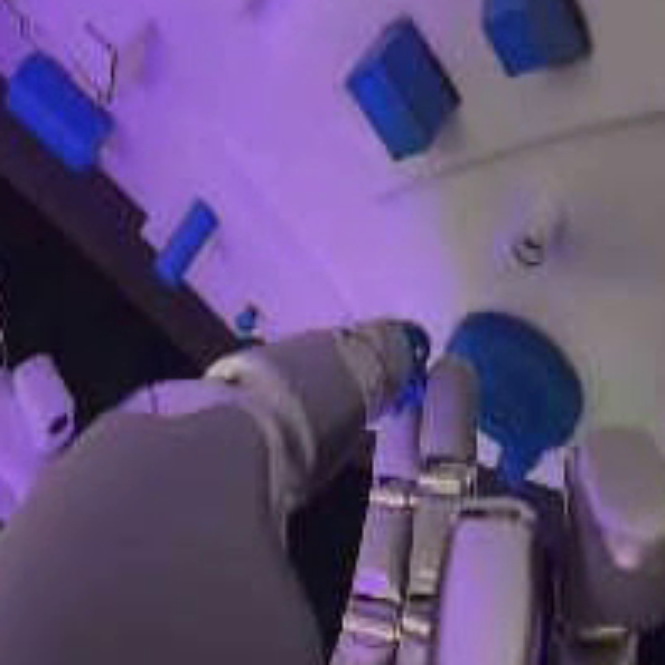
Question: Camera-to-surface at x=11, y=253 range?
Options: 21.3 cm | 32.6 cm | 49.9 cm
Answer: 49.9 cm

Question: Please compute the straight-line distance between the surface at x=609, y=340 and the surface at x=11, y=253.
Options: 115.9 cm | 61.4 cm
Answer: 61.4 cm

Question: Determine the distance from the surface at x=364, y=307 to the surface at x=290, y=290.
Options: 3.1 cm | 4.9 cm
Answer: 4.9 cm

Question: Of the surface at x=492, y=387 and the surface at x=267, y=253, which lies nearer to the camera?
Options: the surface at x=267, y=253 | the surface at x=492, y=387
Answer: the surface at x=492, y=387

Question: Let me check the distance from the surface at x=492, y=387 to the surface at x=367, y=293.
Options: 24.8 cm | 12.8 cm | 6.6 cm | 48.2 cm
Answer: 6.6 cm

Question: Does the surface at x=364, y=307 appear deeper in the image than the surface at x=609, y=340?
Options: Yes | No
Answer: Yes

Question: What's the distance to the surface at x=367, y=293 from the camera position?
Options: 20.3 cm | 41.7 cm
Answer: 20.3 cm

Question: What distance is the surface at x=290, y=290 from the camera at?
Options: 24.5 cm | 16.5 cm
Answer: 24.5 cm

